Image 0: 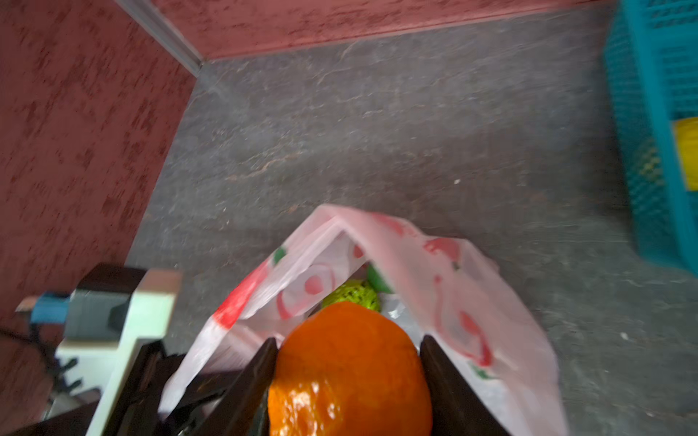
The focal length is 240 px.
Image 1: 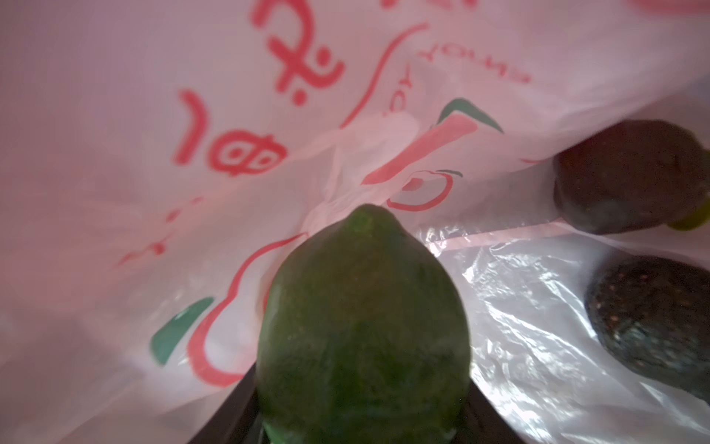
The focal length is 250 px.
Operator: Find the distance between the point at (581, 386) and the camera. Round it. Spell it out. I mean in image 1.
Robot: Seventeen centimetres
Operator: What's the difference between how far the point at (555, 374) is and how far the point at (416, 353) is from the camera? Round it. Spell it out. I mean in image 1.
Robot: Eleven centimetres
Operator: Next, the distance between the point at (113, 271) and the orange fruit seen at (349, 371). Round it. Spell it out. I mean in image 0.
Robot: Sixteen centimetres
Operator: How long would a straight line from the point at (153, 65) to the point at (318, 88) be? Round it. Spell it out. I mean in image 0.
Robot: Forty-five centimetres
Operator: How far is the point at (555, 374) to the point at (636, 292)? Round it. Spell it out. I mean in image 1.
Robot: Eight centimetres
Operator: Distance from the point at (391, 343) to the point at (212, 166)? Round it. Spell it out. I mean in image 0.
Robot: Fifty-seven centimetres
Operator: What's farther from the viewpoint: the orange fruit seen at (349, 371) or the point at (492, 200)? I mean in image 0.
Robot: The point at (492, 200)
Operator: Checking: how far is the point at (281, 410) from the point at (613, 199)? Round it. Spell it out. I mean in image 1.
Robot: Eighteen centimetres
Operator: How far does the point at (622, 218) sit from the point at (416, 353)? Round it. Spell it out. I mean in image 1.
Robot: Fifteen centimetres
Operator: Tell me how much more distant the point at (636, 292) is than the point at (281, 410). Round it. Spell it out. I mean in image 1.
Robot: Six centimetres
